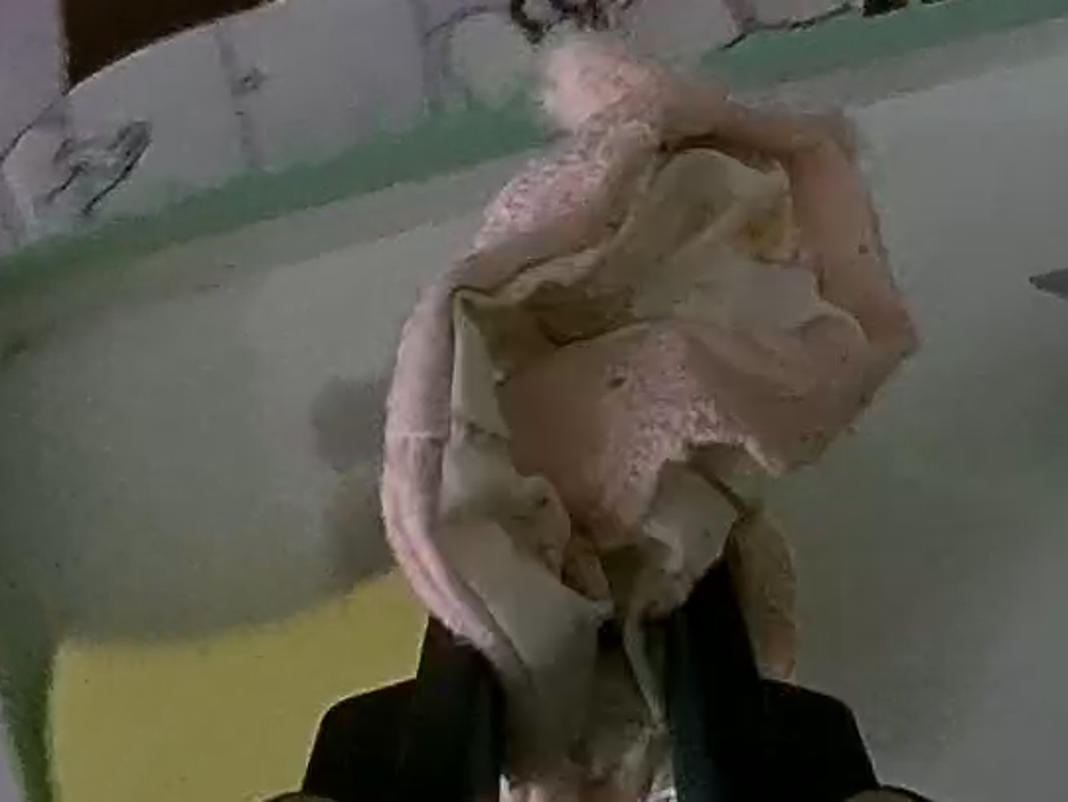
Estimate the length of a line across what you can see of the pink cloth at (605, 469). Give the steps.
Real span: about 6.2 cm
Endpoints: (509, 716), (747, 109)
Span in the image = sqrt((747 - 509)^2 + (716 - 109)^2) = 652 px
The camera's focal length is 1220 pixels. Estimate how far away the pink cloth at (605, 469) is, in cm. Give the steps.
Depth = focal length * real span / span in the image = 1220 * 6.2 / 652 = 11.6 cm
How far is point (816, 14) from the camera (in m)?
0.279
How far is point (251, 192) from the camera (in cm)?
20.9
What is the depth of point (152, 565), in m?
0.198
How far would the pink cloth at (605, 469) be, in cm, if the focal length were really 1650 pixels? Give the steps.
Depth = focal length * real span / span in the image = 1650 * 6.2 / 652 = 15.7 cm
